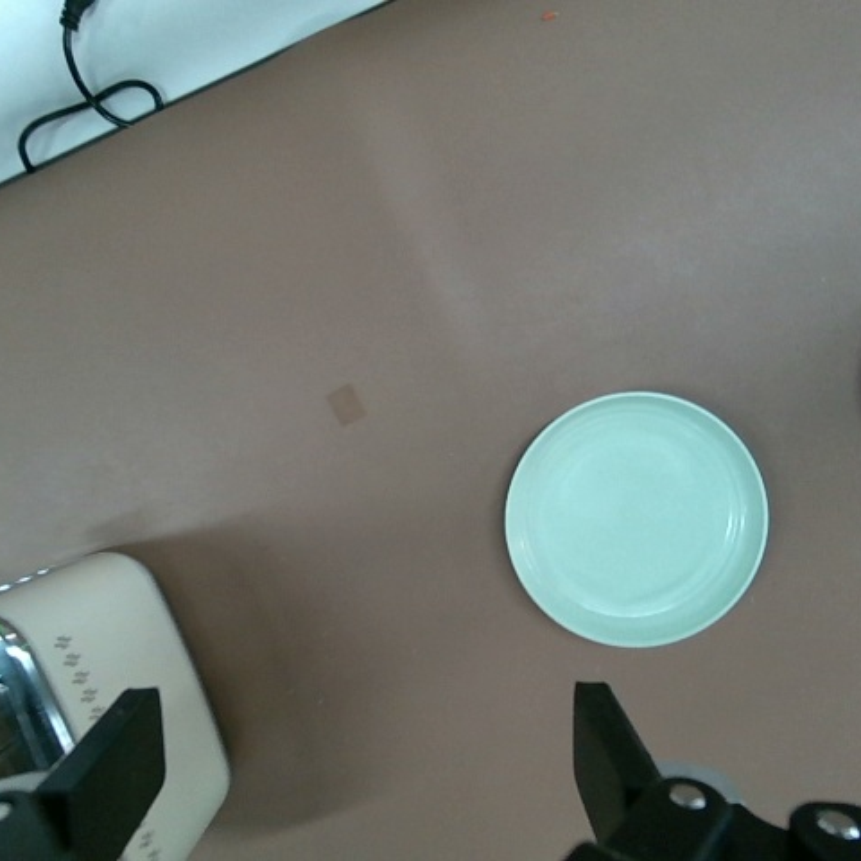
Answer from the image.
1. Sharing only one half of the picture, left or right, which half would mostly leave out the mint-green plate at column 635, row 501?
Left
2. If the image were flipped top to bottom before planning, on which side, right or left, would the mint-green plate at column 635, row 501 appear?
Right
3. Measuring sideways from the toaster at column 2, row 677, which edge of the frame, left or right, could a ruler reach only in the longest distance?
Right
